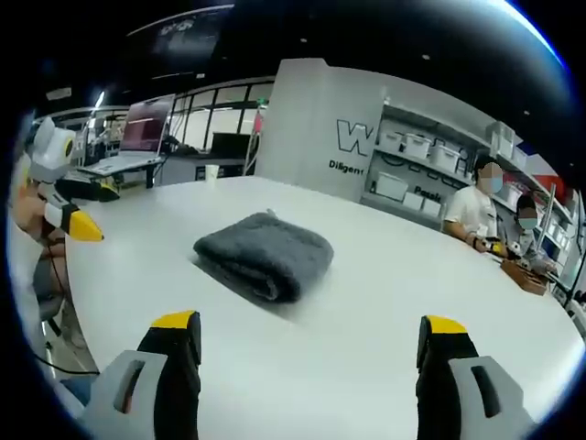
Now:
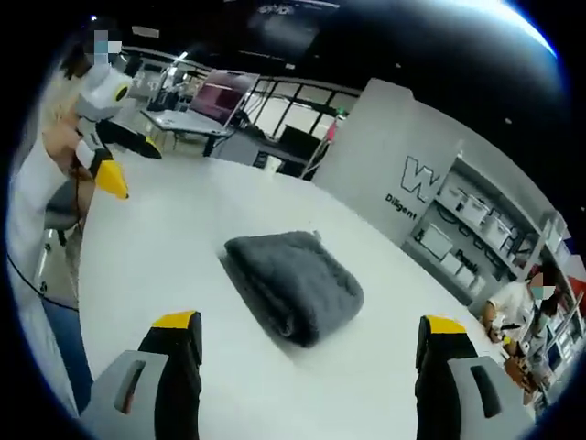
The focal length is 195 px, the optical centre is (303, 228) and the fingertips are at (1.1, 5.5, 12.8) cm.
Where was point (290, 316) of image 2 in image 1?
[269, 280]
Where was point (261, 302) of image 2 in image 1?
[242, 281]
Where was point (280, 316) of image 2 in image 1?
[262, 285]
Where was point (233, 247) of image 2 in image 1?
[201, 246]
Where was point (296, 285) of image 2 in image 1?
[263, 253]
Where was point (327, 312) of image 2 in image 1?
[300, 265]
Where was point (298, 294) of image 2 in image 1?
[267, 258]
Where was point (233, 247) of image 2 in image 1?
[201, 247]
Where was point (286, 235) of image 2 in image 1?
[242, 221]
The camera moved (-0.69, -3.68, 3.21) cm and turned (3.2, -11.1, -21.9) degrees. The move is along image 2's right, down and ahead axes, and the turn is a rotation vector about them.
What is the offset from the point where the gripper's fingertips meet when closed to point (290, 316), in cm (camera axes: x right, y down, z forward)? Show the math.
In image 1: (269, 280)
Lens distortion: too large to triangulate
Depth by eye ≈ 20.8 cm
Right of the camera ≈ -1.4 cm
Down from the camera ≈ 10.2 cm
Offset = (right, down, depth) - fingertips = (-1.4, 10.2, 20.8) - (1.1, 5.5, 12.8) = (-2.5, 4.7, 8.0) cm
If I closed now, would that point be between the fingertips? no
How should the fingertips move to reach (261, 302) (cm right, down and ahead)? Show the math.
In image 1: (242, 281)
Lens distortion: too large to triangulate
Depth by eye ≈ 23.5 cm
Right of the camera ≈ -5.4 cm
Down from the camera ≈ 9.7 cm
Offset = (right, down, depth) - fingertips = (-5.4, 9.7, 23.5) - (1.1, 5.5, 12.8) = (-6.5, 4.2, 10.7) cm
If I closed now, would that point be between the fingertips? no
